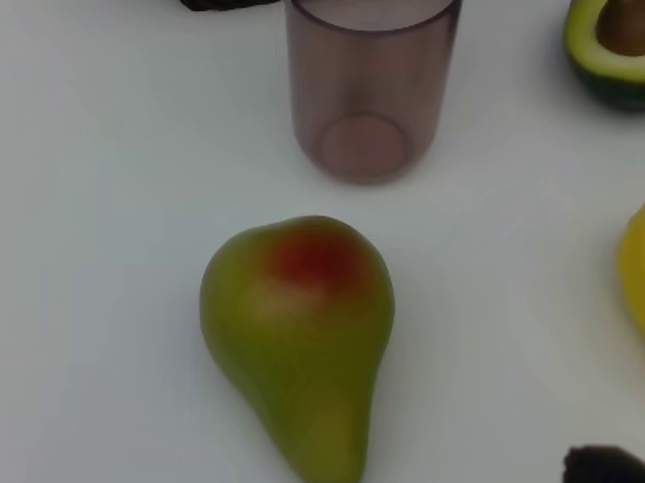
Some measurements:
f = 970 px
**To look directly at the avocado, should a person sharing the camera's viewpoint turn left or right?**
right

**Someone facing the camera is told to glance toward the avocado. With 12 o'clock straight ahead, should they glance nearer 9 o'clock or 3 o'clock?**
9 o'clock

